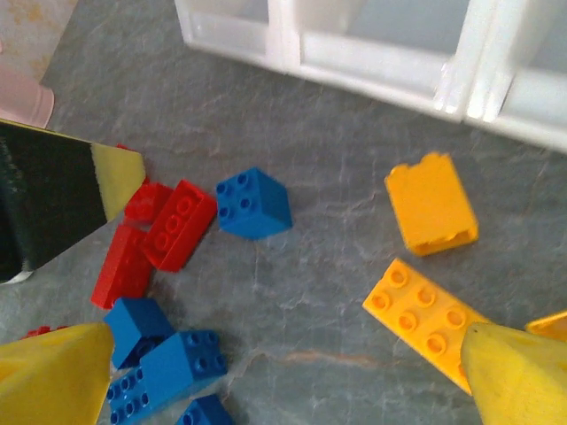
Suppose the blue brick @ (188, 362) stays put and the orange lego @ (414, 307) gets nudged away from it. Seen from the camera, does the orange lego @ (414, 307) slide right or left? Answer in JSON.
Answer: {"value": "right"}
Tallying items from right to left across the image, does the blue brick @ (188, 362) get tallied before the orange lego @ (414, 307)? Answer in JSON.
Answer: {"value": "no"}
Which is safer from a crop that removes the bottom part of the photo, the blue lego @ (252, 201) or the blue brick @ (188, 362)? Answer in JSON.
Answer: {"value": "the blue lego"}
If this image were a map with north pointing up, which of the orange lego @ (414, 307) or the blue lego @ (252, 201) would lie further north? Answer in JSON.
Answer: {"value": "the blue lego"}
